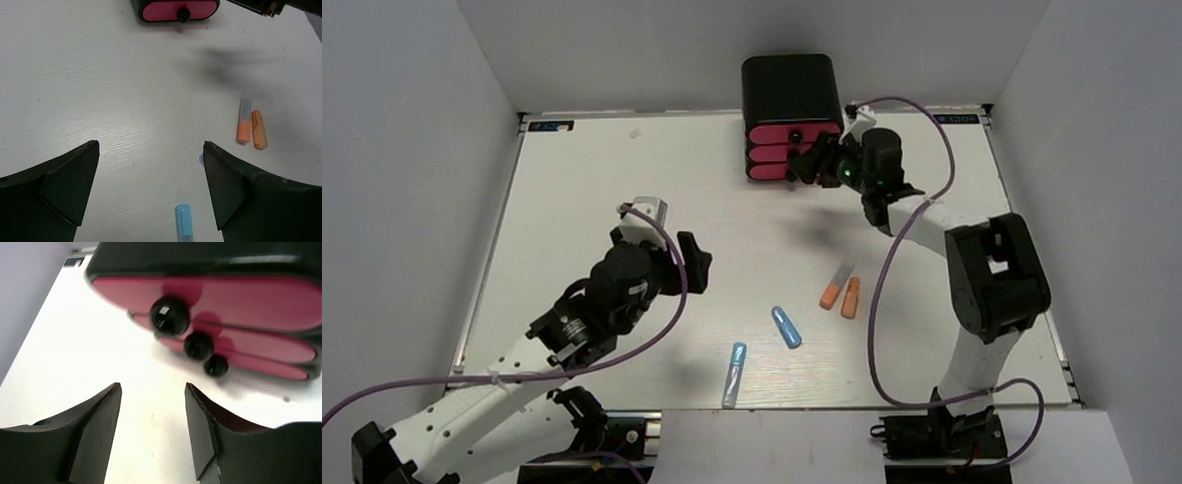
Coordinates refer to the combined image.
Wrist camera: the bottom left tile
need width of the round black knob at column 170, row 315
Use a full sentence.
The physical width of the round black knob at column 170, row 315 comes out to 2.8 cm.

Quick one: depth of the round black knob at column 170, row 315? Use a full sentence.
The distance between the camera and the round black knob at column 170, row 315 comes out to 13.2 cm.

